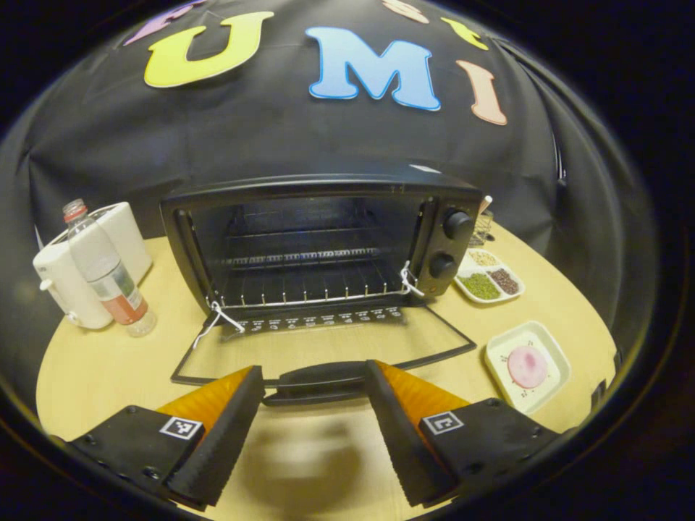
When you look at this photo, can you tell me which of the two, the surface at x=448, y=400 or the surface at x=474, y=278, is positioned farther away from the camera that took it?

The surface at x=474, y=278.

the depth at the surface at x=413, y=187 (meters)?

0.197 metres.

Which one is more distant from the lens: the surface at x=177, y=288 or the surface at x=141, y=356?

The surface at x=177, y=288.

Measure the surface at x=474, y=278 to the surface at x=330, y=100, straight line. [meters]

0.507 metres.

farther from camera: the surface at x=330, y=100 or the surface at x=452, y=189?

The surface at x=330, y=100.

